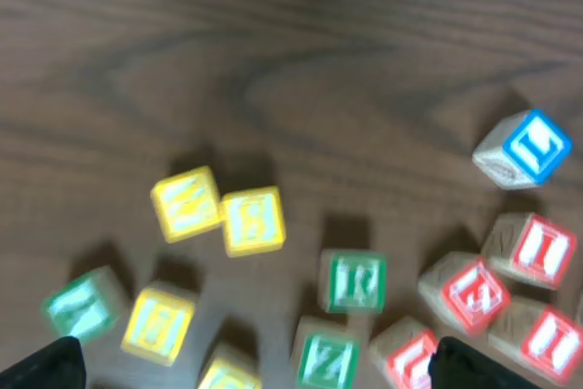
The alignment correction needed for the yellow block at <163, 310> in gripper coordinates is 4.7 centimeters left and 6.6 centimeters down.
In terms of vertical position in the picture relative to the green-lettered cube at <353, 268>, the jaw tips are further down.
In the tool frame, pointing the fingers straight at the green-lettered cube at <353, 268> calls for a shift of 5.4 centimeters right and 4.9 centimeters down.
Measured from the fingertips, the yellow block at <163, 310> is 12.9 centimeters away.
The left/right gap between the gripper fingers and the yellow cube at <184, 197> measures 3.6 centimeters left.
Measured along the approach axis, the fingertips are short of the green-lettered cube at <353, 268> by 11.3 centimeters.
